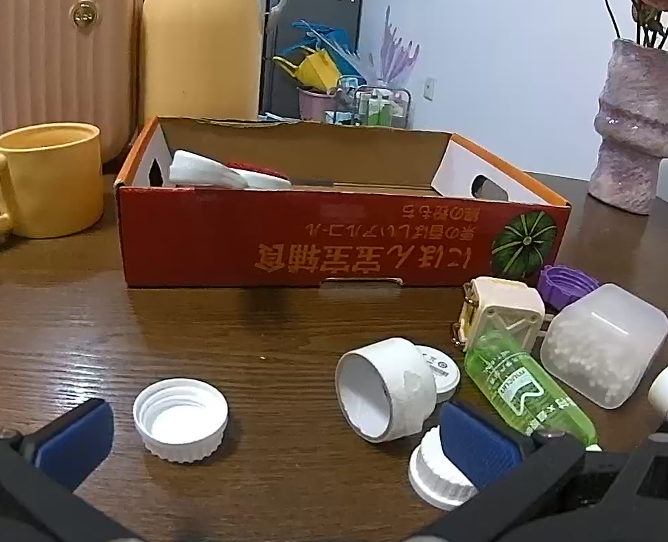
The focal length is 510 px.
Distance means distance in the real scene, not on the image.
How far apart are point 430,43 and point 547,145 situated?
915 millimetres

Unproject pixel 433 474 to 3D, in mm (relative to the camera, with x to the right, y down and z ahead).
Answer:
(43, 84, 199)

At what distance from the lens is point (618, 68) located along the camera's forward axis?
606mm

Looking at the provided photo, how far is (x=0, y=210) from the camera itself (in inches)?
14.25

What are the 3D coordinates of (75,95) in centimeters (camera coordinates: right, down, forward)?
(-26.7, -18.7, 46.7)

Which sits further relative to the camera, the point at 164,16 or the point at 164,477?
the point at 164,16

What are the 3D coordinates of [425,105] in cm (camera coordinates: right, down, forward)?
(37.9, -66.5, 198.9)

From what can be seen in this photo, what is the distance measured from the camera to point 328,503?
195mm

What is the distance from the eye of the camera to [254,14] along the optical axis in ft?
1.667

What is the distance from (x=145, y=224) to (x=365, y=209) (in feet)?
0.452

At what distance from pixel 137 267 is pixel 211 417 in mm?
143

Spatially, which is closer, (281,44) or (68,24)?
(68,24)

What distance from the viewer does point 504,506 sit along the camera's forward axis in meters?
0.073

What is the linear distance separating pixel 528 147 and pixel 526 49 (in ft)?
0.921

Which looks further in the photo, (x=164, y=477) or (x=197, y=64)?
(x=197, y=64)

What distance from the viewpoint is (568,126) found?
1129mm

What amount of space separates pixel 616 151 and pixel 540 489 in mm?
716

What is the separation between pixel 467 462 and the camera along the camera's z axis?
0.122 m

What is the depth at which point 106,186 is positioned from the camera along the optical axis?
19.09 inches

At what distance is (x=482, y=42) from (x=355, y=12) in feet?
5.255

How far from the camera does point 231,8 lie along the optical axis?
0.481m

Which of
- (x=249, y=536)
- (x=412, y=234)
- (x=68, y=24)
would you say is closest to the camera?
(x=249, y=536)

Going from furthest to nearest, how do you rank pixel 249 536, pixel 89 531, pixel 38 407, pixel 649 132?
pixel 649 132, pixel 38 407, pixel 249 536, pixel 89 531
